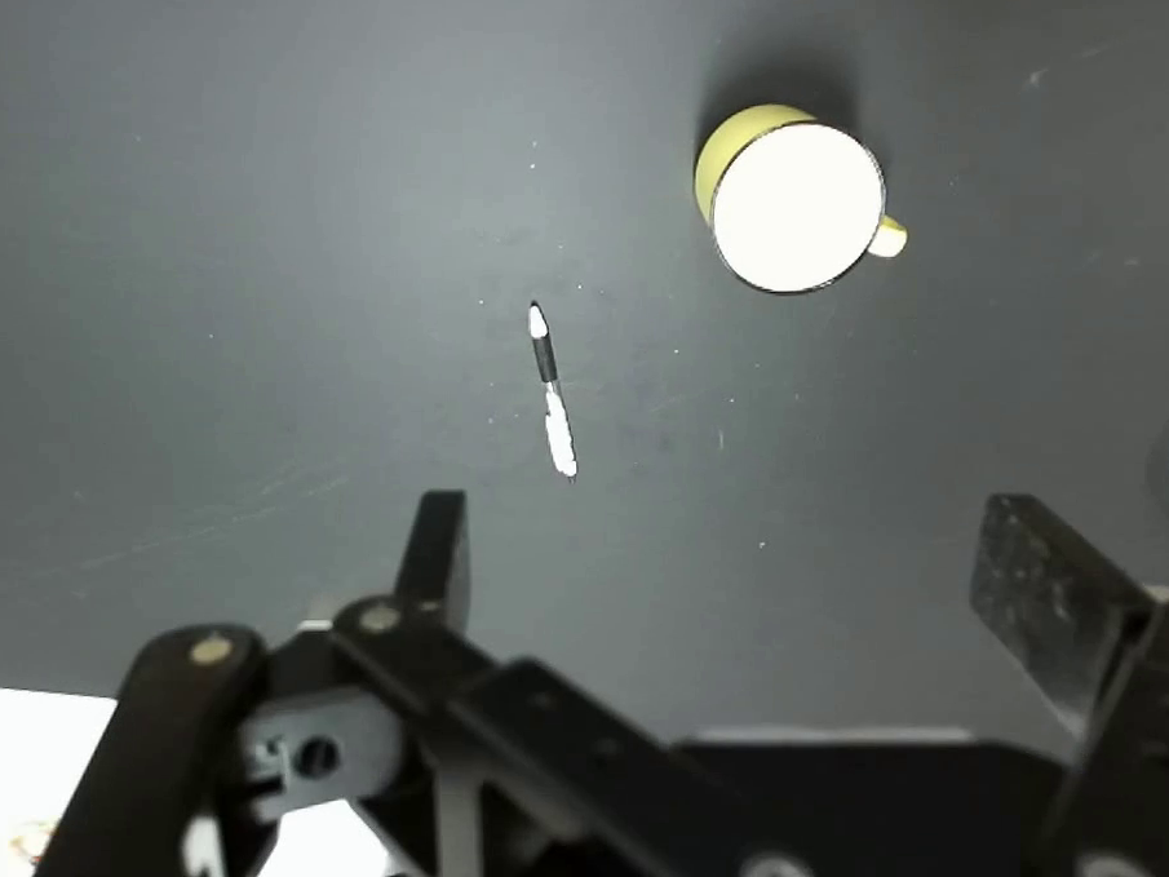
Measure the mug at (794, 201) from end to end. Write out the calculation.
True size ≈ 10.8 cm
Edge pixels: (754, 108), (830, 281)
Apparent size = √((830 − 754)² + (281 − 108)²) = 189 px
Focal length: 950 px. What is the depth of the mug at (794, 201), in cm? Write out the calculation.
Depth = focal length × true size / apparent size = 950 × 10.8 / 189 = 54.3 cm
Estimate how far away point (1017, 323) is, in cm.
64.9
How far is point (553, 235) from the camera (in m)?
0.608
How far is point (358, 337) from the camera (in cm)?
63.6
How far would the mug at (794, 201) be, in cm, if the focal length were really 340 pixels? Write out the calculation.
Depth = focal length × true size / apparent size = 340 × 10.8 / 189 = 19.4 cm
